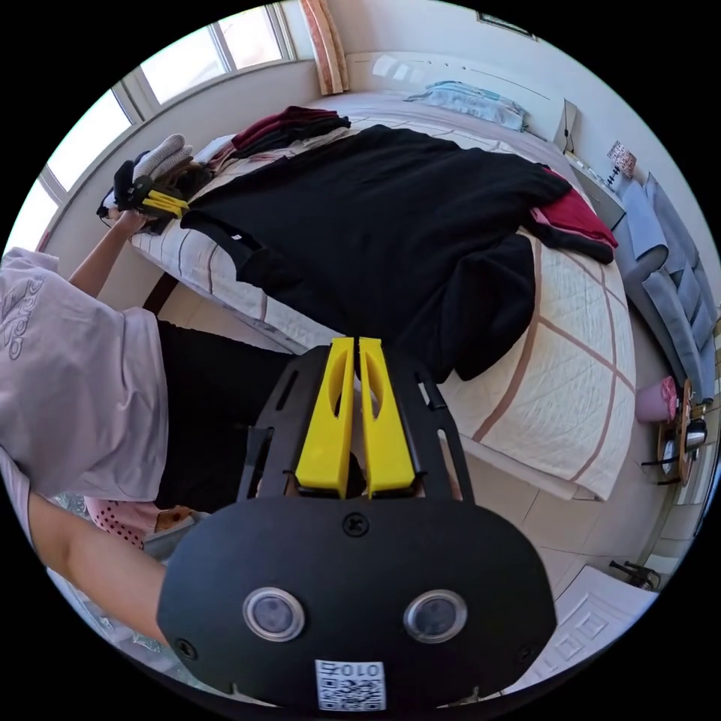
camera proximity the spot at column 222, row 388 vs the spot at column 542, row 324 ... the spot at column 542, row 324
depth difference (the spot at column 537, row 361 farther than the spot at column 291, row 468) ... 15.6 cm
distance from camera to the spot at column 214, row 342 ... 36.3 cm
camera range to the spot at column 278, row 366 ... 37.6 cm
measured depth of the spot at column 299, row 512 ... 4.6 cm
the spot at column 537, row 361 distance from the spot at column 214, row 342 ... 54.8 cm
